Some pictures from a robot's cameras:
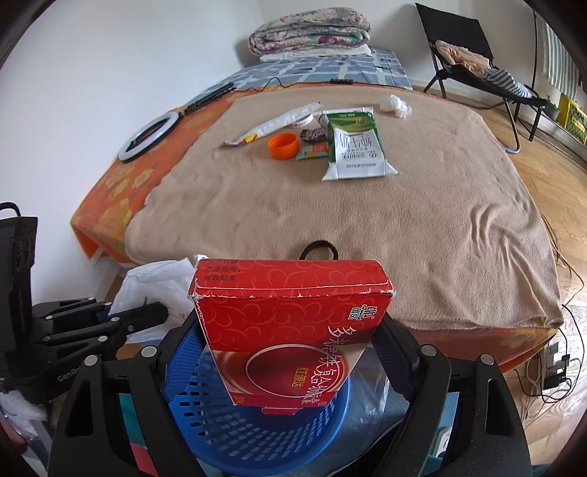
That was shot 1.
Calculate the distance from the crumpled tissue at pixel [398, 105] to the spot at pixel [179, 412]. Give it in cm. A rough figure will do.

61

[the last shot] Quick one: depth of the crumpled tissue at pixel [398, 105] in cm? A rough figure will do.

33

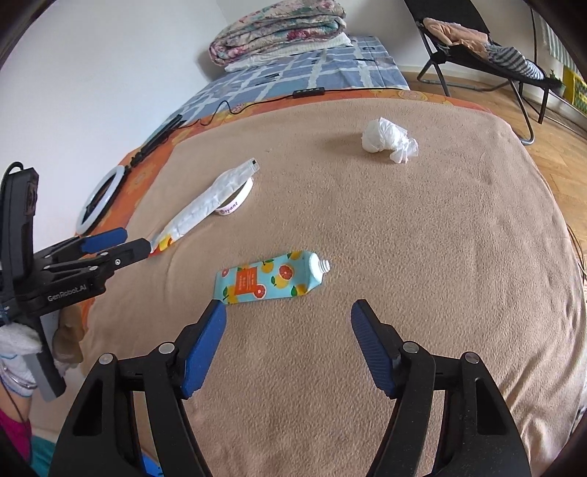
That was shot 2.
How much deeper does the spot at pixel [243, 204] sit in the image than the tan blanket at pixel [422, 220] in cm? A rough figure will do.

7

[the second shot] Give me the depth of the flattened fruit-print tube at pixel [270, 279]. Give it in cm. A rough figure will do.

18

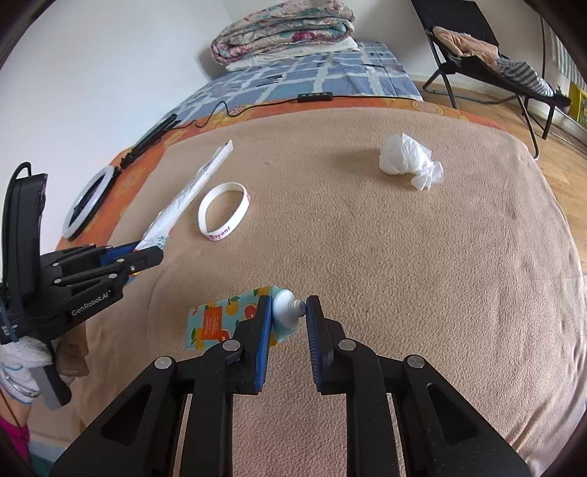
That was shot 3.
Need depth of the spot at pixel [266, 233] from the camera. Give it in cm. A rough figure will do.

20

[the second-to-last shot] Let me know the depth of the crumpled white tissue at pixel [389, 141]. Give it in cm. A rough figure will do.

20

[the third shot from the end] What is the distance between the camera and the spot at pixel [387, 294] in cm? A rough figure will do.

8

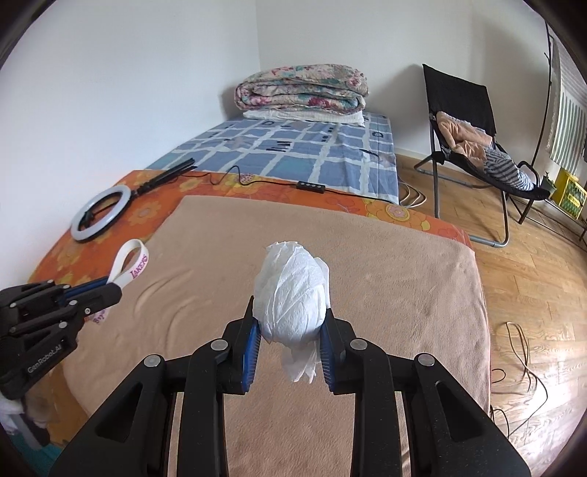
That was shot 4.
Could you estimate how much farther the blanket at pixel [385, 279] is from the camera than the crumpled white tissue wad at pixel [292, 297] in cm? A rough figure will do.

23

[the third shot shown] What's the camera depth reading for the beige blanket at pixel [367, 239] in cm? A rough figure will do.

17

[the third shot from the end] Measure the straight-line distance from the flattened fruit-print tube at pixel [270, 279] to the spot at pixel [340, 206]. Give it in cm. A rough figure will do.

9

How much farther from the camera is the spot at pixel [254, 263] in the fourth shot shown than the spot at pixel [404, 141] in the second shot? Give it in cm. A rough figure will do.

15

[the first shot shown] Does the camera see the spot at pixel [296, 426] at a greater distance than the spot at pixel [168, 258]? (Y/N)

Y

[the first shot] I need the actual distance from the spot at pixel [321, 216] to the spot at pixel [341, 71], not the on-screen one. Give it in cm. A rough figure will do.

78

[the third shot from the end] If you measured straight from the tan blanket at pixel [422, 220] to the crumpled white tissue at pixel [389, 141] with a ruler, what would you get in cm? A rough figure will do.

9

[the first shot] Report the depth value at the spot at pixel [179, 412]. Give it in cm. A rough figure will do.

21

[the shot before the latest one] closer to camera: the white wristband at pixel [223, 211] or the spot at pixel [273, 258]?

spot at pixel [273, 258]

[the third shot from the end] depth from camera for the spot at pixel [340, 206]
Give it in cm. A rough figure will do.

20

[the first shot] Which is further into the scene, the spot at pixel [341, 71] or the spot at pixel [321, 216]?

spot at pixel [341, 71]

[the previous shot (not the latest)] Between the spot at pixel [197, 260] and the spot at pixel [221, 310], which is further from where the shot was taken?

spot at pixel [197, 260]

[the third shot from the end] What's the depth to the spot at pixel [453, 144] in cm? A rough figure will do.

21

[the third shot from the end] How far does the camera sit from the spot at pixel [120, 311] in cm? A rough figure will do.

22

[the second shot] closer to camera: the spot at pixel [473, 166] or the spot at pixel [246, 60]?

spot at pixel [473, 166]

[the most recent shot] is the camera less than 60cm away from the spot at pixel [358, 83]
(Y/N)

N

